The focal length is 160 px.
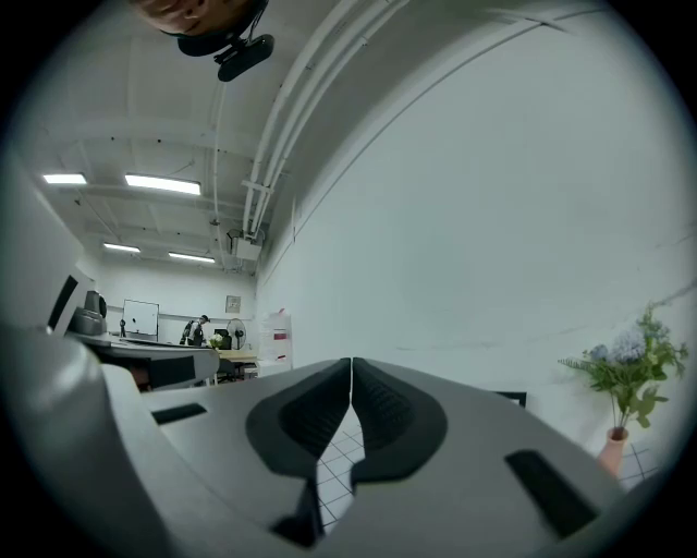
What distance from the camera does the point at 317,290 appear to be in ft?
3.828

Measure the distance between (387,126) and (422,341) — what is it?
1106mm

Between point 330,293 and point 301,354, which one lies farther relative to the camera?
point 301,354

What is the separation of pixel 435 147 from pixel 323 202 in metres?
0.969

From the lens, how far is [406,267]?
580 mm

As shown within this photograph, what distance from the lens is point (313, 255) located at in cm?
131.7

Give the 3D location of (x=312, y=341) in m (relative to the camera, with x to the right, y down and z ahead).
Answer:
(-0.290, 0.472, 1.154)

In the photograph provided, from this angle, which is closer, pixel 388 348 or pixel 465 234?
pixel 465 234

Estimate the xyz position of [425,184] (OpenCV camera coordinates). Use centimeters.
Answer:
(27.7, -34.8, 53.7)

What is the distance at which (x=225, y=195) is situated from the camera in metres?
2.621

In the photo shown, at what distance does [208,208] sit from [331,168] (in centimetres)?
325.7

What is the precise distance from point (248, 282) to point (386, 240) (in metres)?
6.178

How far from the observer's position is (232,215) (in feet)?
9.803

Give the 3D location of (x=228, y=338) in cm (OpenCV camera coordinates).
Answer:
(-288.3, 142.0, 320.5)

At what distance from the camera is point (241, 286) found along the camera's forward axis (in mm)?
5239

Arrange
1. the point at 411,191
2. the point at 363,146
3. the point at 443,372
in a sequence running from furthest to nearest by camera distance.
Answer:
the point at 363,146, the point at 411,191, the point at 443,372

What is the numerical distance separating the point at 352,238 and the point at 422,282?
0.490m

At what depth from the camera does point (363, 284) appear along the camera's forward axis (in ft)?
2.510

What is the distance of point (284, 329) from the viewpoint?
1.581 metres

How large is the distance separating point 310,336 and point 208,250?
199.37 inches

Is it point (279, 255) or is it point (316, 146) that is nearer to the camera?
point (316, 146)

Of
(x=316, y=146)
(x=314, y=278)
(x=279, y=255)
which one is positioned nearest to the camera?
(x=314, y=278)

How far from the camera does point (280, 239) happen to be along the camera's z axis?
8.390 feet
